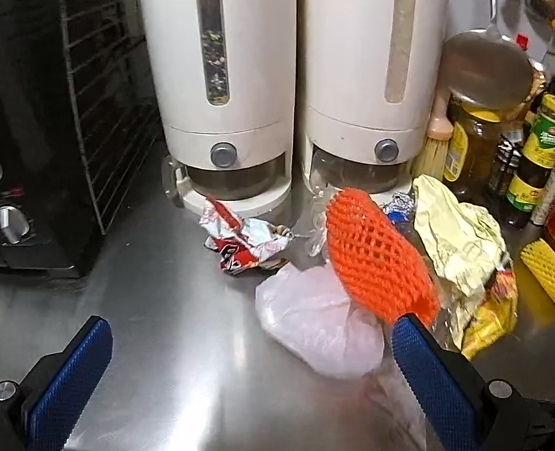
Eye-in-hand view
Is pixel x=29, y=166 in excess of 4 in from the lens?
yes
What's the distance to pixel x=237, y=253 from the camera position? In inches, please. Round it. Leave out the unit.
13
Depth check: which is nearer the camera, pixel x=72, y=418 or pixel x=173, y=424?
pixel x=72, y=418
Which is nearer to us in this shot, pixel x=119, y=42 or pixel x=143, y=329?
pixel x=143, y=329
Is pixel x=209, y=368 less than 18 in out from the lens?
yes
Please compute the straight-line distance between pixel x=29, y=166 and pixel x=209, y=368. In inches, please. Round it. Leave out the unit.
9
